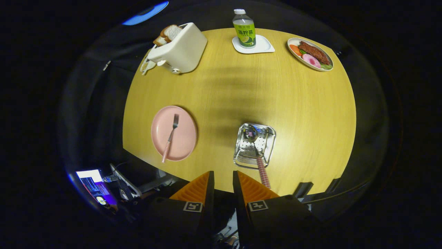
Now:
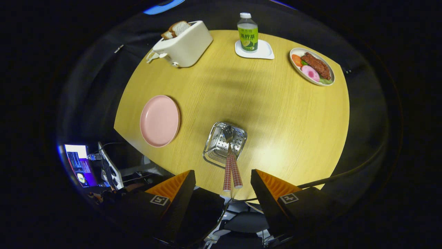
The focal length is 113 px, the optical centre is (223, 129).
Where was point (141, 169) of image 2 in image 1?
[157, 183]
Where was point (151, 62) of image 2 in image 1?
[147, 73]
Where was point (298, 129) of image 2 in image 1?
[315, 116]
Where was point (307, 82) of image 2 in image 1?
[310, 69]
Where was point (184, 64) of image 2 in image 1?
[186, 69]
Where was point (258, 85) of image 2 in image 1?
[268, 79]
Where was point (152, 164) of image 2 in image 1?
[169, 176]
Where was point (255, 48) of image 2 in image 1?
[254, 43]
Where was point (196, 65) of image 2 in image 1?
[198, 68]
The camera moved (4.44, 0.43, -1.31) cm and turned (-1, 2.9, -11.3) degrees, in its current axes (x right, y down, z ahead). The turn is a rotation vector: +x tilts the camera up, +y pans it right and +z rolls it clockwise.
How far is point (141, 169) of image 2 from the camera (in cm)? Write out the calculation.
Same point in image 1: (157, 183)
Lens distortion: too large to triangulate
Depth ≈ 97.4 cm
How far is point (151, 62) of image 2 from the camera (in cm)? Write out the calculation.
Same point in image 1: (147, 73)
Lens distortion: too large to triangulate
Depth ≈ 43.8 cm
